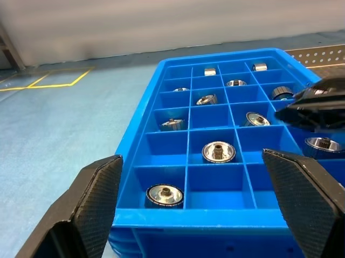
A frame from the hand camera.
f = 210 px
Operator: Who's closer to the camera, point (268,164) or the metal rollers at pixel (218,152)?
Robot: Looks like point (268,164).
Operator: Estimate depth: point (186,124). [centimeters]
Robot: Looks like 30.1 centimeters.
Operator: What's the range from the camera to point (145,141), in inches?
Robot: Depth: 9.9 inches.
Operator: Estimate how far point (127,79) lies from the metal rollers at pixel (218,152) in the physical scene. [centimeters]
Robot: Somewhere around 39.3 centimeters.
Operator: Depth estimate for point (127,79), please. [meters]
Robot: Looks like 0.547 meters.
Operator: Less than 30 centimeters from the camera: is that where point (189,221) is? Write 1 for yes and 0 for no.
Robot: 1
